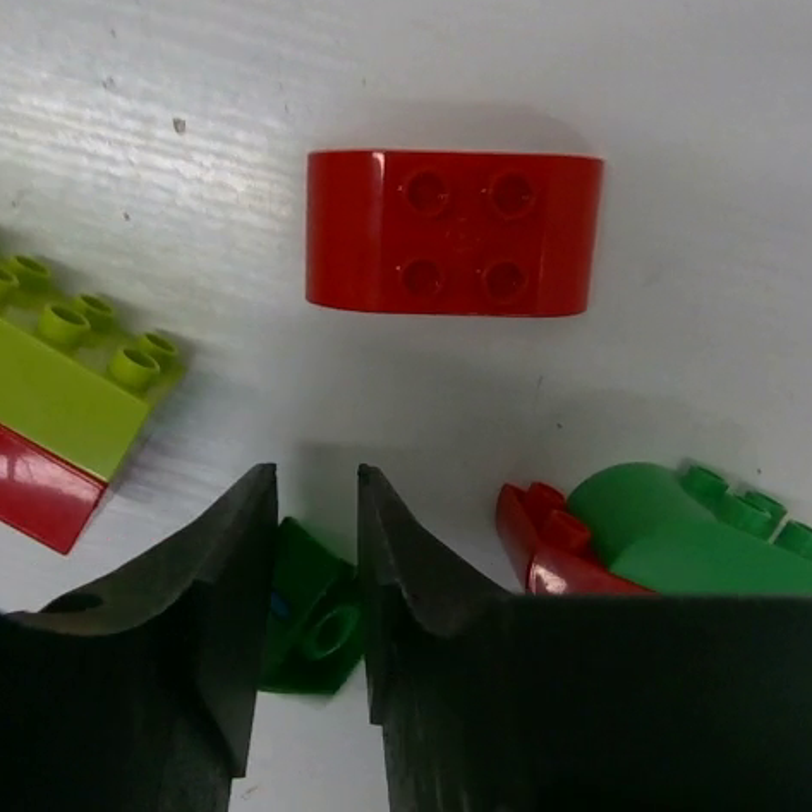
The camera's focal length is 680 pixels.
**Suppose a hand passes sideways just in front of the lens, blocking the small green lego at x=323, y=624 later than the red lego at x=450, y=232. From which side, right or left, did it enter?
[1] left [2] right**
2

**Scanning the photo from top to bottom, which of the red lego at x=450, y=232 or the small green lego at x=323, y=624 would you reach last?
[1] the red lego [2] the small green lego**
2

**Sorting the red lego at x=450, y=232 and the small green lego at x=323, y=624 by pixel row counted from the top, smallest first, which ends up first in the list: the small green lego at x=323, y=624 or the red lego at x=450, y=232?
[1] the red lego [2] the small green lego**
1

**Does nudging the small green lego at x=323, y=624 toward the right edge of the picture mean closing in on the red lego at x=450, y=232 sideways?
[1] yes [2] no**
1

